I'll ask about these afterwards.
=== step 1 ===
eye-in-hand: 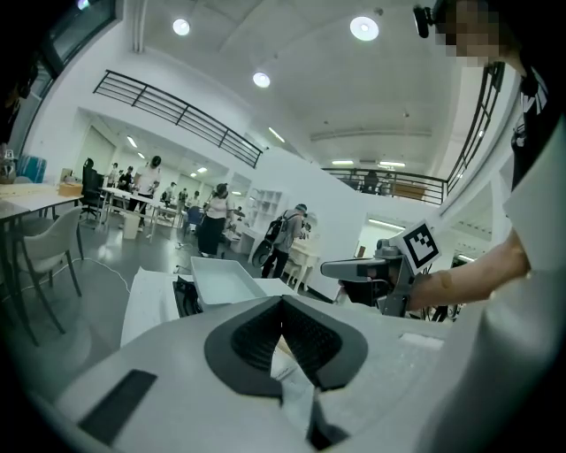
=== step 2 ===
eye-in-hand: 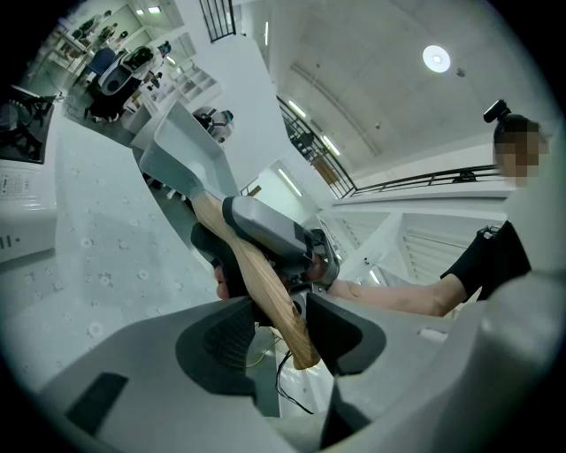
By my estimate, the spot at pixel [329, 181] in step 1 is 9.1ft from the camera.
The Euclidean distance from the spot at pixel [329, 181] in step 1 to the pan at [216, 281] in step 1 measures 9.8ft.
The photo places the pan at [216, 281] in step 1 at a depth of 1.2ft.
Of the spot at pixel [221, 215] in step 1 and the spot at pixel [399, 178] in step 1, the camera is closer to the spot at pixel [221, 215] in step 1.
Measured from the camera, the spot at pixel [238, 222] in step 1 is 12.6ft away.
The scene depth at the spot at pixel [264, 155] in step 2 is 7.2ft.
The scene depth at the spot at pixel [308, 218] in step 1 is 9.6ft.
